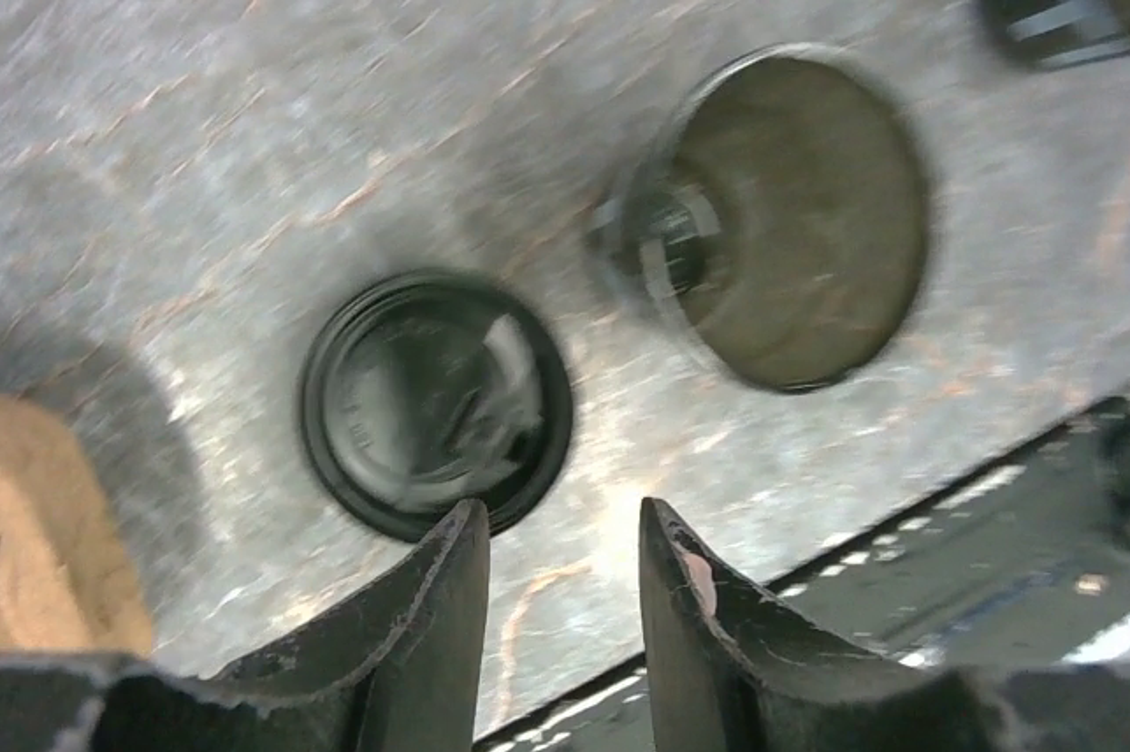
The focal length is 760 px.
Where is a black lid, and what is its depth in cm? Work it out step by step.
Pixel: (436, 399)
Edge pixels: (302, 418), (569, 390)
Apparent size = sqrt((569 - 302)^2 + (418 - 390)^2) = 268 px
True size ≈ 9.1 cm
Distance from the camera = focal length * true size / apparent size = 760 * 9.1 / 268 = 25.8 cm
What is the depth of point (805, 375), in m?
0.214
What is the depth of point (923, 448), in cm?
33.8
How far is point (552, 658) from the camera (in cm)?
30.0
